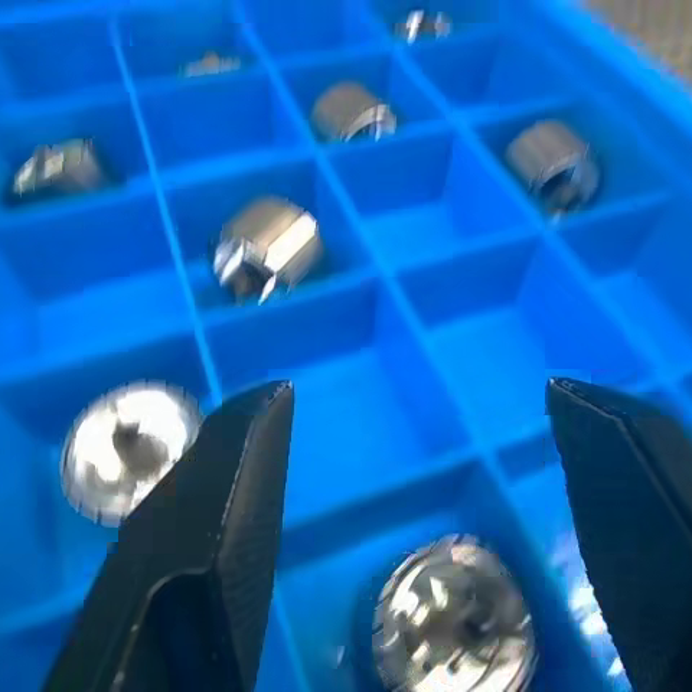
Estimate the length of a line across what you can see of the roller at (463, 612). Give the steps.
Actual size ≈ 3.3 cm
Endpoints: (372, 612), (528, 612)
Size in pixels = 528 − 372 = 156 px
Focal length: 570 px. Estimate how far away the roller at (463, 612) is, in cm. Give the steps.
Distance from the camera = focal length × actual size ÷ size in pixels = 570 × 3.3 ÷ 156 = 12.1 cm
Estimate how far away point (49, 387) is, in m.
0.140
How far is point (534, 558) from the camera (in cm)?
11.8
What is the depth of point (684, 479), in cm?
6.6
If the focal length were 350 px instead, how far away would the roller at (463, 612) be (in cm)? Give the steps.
Distance from the camera = focal length × actual size ÷ size in pixels = 350 × 3.3 ÷ 156 = 7.4 cm
